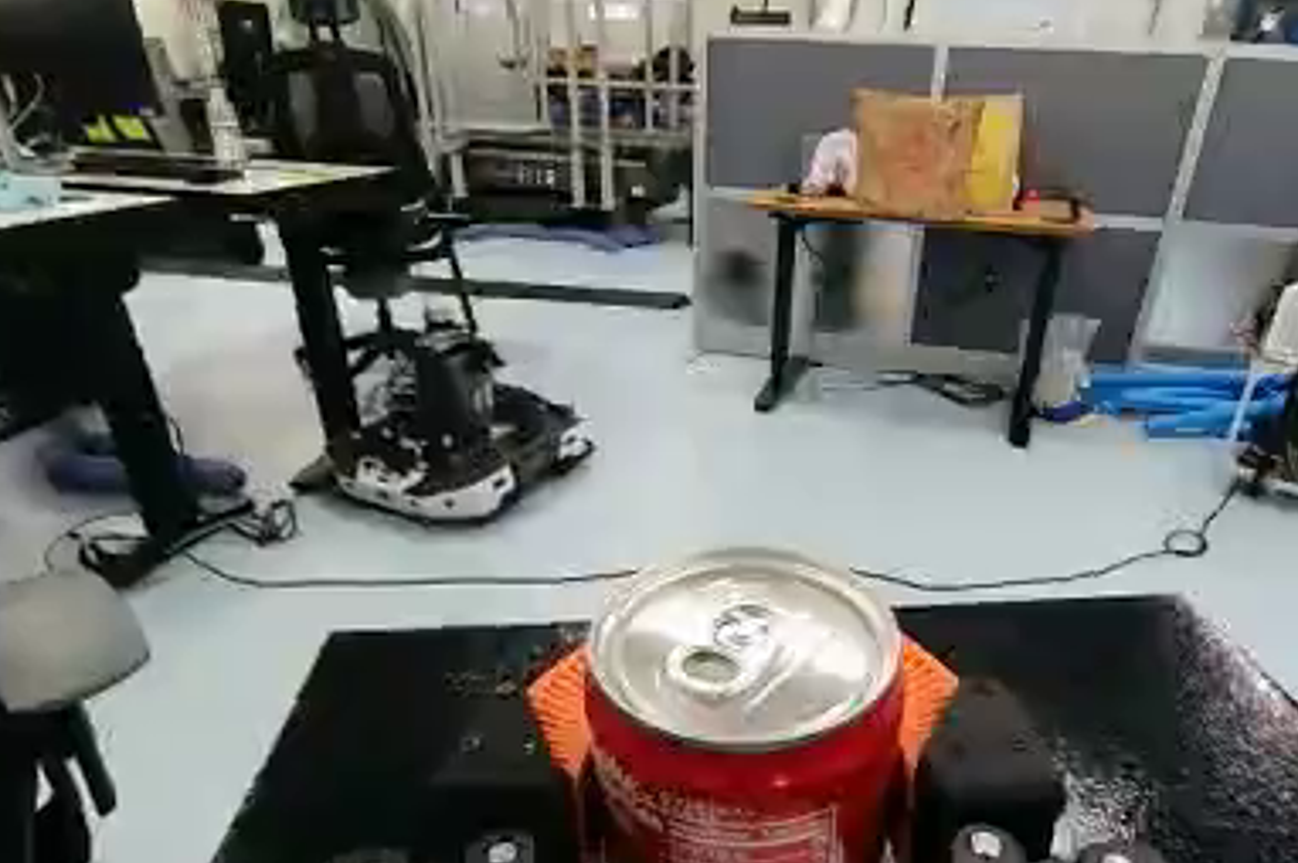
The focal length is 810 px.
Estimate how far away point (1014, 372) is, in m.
3.114
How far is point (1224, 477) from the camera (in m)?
2.598
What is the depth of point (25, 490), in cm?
214.9
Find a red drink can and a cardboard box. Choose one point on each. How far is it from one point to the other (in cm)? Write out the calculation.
Red drink can: at (735, 857), depth ≈ 13.6 cm
Cardboard box: at (915, 157), depth ≈ 226.0 cm
Offset across the image ≈ 117.1 cm
Depth offset = 226.0 - 13.6 = 212.4 cm
Distance = √(offset across the image² + depth offset²) = √(117.1² + 212.4²) = 242.5 cm
